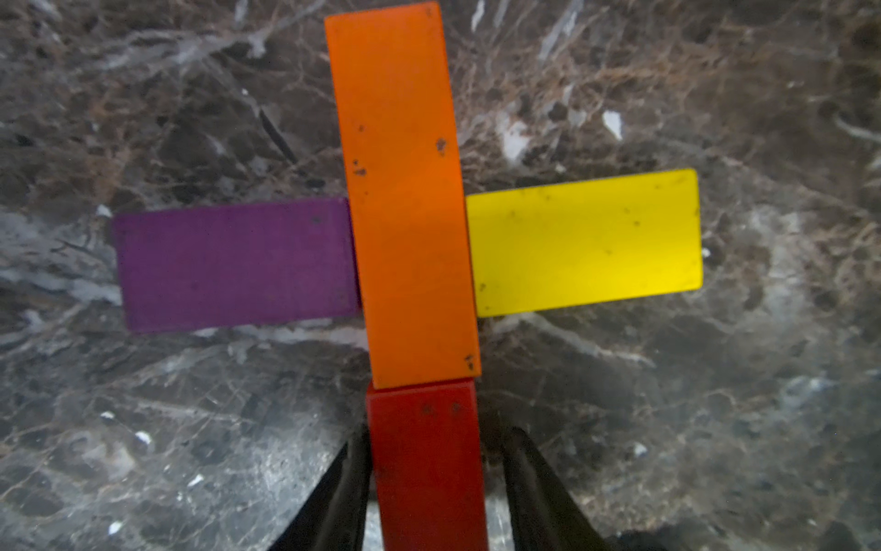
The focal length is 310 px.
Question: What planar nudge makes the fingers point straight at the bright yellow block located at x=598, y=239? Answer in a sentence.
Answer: Slide 4.2 cm right and 5.8 cm up.

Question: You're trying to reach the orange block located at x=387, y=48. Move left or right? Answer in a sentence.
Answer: That's left.

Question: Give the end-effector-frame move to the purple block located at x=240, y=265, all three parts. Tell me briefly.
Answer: About 4.8 cm left, 5.3 cm up and 0.7 cm forward.

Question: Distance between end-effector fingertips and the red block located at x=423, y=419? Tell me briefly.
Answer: 2.0 cm, roughly.

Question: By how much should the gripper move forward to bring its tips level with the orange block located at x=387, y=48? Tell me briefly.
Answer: 2.7 cm more.

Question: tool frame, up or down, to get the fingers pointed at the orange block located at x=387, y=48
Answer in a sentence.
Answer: In the gripper frame, pointing straight at the orange block located at x=387, y=48 requires the gripper to move up.

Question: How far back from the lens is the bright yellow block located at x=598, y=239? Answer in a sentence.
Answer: Its depth is about 7.9 cm.

